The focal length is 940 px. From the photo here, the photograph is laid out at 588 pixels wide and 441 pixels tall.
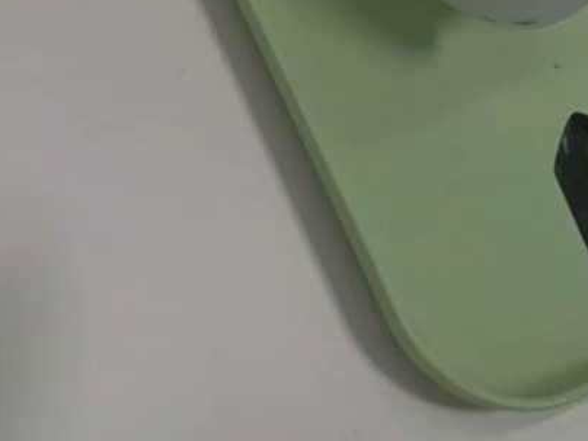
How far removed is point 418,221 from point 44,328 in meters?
0.106

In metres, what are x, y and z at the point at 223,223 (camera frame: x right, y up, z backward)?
(-0.020, -0.001, -0.256)

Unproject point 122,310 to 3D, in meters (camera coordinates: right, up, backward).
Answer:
(-0.045, -0.023, -0.241)

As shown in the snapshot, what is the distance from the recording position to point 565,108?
29.3 cm

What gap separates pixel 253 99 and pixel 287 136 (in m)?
0.014

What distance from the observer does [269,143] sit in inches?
10.52

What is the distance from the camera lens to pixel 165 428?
23.5cm

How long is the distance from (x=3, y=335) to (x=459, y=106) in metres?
0.145

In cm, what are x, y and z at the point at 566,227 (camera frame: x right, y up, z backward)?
(7.5, -0.2, -28.0)

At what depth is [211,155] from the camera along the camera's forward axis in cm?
26.1

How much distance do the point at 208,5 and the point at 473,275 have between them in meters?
0.107

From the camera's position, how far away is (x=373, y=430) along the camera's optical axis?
249mm

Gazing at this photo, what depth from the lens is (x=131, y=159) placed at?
0.254 m

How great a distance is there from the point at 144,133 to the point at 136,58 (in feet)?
0.076

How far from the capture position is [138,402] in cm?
23.5

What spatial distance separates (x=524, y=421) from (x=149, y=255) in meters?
0.108

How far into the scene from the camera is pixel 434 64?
0.937 feet

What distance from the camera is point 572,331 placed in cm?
27.1
